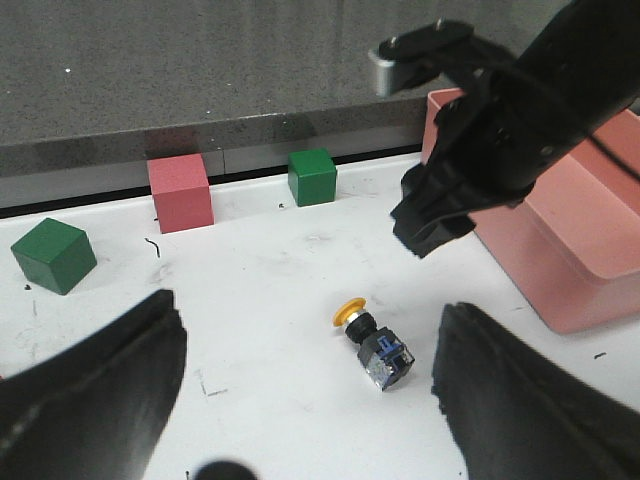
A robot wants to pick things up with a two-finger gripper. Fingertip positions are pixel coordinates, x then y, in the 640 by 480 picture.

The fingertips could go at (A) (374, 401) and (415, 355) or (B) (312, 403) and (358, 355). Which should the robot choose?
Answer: A

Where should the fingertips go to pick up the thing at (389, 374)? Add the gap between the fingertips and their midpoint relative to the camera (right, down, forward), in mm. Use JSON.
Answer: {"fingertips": [[357, 333], [414, 401]], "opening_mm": 78, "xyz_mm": [57, 132, 438]}

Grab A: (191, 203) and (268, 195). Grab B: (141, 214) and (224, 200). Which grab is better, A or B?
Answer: B

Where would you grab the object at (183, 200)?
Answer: [[144, 200], [217, 188]]

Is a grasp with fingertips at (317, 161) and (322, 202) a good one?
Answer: No

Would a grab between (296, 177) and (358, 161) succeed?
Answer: No

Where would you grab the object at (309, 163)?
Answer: [[277, 182], [344, 181]]

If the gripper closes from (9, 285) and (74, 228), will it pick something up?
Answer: Yes

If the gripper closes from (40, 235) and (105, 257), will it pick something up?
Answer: Yes

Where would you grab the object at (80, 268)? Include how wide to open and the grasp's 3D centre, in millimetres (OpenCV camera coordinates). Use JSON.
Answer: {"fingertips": [[14, 264], [100, 257]], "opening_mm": 80, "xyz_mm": [-261, 43, 491]}

